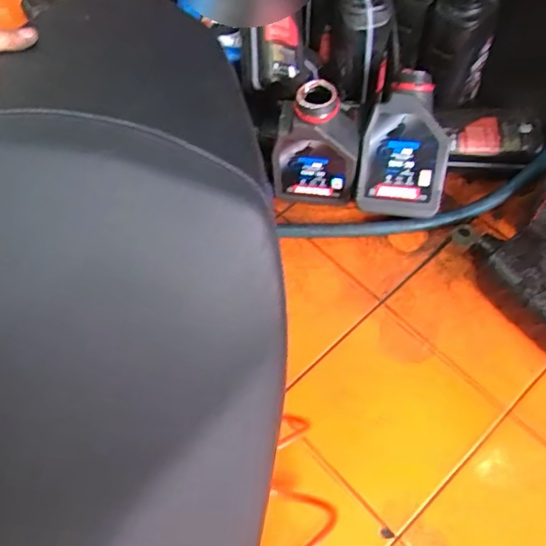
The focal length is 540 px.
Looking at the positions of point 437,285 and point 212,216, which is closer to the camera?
point 212,216

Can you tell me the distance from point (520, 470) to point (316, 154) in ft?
1.450

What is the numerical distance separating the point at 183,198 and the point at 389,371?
37.9 centimetres

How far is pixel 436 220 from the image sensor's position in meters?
0.738

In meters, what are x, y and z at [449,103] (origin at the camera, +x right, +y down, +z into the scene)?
(0.254, -0.243, 0.778)

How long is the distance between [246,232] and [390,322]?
0.331 m

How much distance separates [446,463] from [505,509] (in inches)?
2.92

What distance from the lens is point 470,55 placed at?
70.5 cm

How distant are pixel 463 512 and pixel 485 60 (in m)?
0.575

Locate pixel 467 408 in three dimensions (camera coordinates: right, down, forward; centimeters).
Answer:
(23.0, 16.0, 64.1)

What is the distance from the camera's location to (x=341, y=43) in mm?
714

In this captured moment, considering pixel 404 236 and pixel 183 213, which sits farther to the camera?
pixel 404 236

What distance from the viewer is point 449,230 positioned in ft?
2.440

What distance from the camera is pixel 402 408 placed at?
2.157 feet

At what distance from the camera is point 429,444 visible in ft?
2.065

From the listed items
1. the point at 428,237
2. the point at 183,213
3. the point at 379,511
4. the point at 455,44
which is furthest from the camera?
the point at 428,237

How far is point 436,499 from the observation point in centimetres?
59.6

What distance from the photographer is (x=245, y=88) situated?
753mm

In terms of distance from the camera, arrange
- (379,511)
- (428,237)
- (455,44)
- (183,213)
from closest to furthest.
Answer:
1. (183,213)
2. (379,511)
3. (455,44)
4. (428,237)

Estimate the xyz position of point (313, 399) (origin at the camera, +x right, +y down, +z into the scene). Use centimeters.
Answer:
(5.1, 15.8, 67.6)

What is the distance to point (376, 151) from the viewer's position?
70.2 centimetres

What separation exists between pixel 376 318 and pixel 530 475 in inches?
9.70

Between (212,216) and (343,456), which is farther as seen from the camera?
(343,456)
